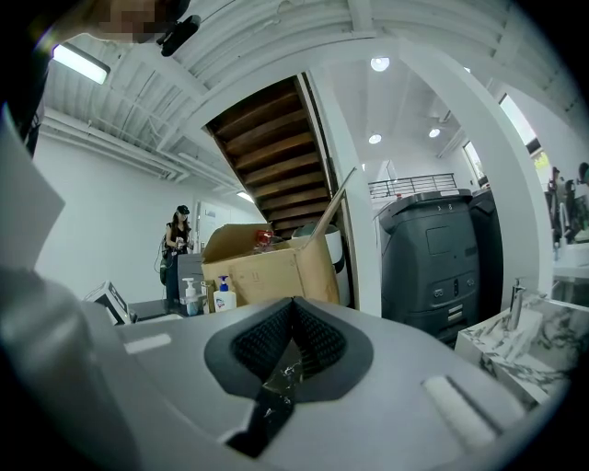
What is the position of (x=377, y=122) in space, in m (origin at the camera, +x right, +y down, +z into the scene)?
(2.742, -3.638, 3.523)

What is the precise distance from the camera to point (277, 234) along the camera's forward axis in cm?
280.1

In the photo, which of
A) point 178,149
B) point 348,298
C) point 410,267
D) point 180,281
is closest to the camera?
point 410,267

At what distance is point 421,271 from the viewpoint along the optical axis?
51.1 cm

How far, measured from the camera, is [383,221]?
724mm

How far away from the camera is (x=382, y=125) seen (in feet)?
11.81

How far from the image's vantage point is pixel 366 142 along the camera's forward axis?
14.931 ft

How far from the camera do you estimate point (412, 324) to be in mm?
496

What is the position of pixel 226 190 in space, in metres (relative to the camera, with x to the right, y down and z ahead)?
(-1.547, -0.925, 2.887)

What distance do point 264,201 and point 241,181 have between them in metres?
0.55

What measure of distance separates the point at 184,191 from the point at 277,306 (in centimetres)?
310.2

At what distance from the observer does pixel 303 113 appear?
49.77 inches

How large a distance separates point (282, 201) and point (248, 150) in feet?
3.04

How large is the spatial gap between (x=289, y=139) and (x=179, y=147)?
5.604ft

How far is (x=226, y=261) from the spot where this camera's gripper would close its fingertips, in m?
0.47

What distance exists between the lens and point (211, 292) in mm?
515

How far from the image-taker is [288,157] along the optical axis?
69.41 inches

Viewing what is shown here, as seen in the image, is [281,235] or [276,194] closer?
[276,194]

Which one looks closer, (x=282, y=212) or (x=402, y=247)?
(x=402, y=247)

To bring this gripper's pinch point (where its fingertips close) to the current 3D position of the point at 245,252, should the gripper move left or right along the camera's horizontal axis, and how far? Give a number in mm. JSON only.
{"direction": "left", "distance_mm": 341}

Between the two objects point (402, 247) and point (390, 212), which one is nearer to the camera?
point (402, 247)

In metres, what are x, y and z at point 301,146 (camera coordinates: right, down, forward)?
(0.073, -1.051, 1.559)

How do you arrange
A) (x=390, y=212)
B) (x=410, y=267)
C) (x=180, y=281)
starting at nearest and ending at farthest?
(x=410, y=267), (x=390, y=212), (x=180, y=281)

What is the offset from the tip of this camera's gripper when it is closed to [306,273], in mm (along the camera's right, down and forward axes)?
(40, 69, 287)

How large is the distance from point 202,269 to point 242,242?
285 mm

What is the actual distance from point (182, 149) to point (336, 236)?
255.9 centimetres

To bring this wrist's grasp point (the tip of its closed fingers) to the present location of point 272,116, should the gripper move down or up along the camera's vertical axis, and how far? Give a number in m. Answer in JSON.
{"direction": "up", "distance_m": 1.407}
